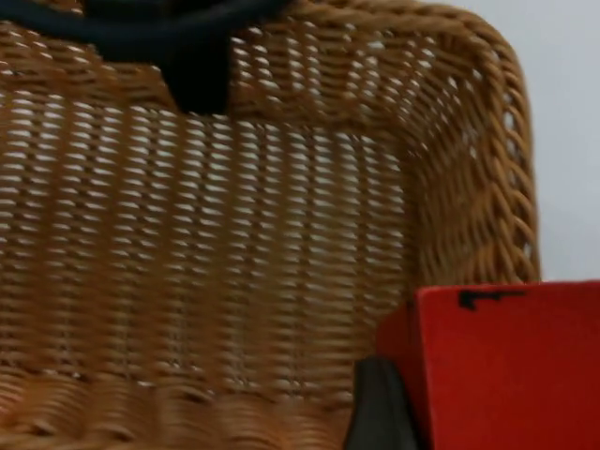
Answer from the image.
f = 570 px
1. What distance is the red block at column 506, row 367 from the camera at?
0.087 metres
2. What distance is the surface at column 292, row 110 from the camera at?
0.274 metres
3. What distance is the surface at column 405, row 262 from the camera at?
0.271 metres
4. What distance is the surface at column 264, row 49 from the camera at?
0.245 metres
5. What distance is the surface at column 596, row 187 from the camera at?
0.328 metres
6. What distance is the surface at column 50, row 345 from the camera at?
0.245 metres
